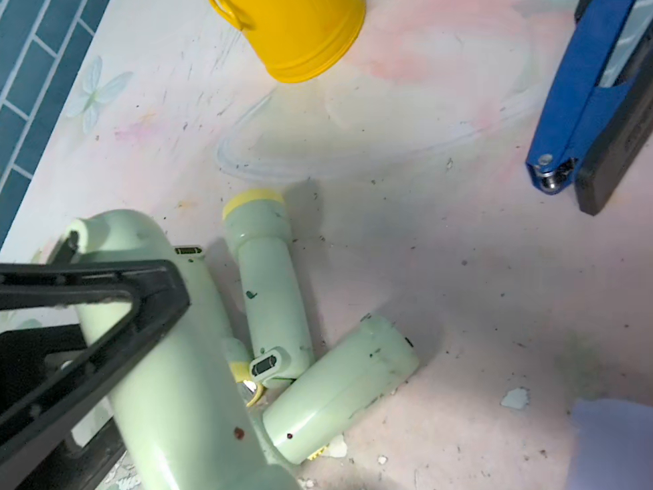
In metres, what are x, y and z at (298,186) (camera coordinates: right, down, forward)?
(-0.023, -0.040, 0.348)

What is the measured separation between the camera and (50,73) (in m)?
0.60

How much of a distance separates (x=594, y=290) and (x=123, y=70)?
0.52m

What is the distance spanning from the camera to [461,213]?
11.39 inches

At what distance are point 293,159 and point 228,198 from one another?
62 mm

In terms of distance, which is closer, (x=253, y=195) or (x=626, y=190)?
(x=626, y=190)

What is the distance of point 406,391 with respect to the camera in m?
0.26

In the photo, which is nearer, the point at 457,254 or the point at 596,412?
the point at 596,412

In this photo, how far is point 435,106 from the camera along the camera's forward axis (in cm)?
32.8

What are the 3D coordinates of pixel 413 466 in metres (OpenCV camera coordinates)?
(0.045, 0.110, 0.242)

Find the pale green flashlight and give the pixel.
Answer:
(212,439)

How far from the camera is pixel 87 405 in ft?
0.36

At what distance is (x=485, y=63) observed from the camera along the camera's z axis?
0.33 m

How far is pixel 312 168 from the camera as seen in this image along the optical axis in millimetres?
349

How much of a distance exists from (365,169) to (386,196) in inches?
1.07

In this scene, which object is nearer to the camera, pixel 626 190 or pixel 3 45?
pixel 626 190

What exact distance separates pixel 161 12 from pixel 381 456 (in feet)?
1.70

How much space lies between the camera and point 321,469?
0.26 metres
